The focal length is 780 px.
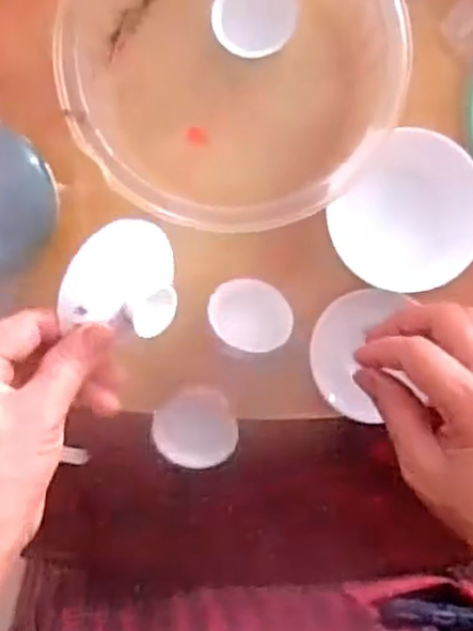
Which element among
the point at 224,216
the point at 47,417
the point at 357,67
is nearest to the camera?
the point at 47,417

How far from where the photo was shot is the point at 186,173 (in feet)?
1.488

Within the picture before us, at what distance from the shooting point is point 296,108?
1.472 feet

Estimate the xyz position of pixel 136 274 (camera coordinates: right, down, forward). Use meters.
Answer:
(-0.049, -0.021, 0.386)

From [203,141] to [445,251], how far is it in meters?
0.152

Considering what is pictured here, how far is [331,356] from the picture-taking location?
444 mm

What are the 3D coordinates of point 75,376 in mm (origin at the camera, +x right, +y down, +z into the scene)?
(-74, 27, 366)

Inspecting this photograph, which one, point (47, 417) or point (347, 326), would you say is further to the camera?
point (347, 326)

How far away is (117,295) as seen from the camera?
377mm

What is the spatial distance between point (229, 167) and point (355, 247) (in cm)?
9.4

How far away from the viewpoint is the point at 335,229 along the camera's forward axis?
0.413 metres

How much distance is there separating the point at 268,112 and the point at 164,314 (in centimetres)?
14.4

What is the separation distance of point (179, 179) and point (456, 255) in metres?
0.163

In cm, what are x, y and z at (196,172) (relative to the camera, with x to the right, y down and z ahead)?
(-2.3, -8.4, 45.4)

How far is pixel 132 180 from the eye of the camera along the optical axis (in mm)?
380

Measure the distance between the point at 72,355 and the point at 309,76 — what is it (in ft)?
0.690

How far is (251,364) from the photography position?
1.677ft

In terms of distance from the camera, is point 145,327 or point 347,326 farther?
point 347,326

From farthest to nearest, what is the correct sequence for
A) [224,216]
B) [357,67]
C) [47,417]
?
[357,67]
[224,216]
[47,417]

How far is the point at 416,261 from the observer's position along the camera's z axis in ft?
1.367

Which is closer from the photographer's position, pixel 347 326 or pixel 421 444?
pixel 421 444

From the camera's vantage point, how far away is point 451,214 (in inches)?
16.29

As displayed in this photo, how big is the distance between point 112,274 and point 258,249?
16.3 centimetres
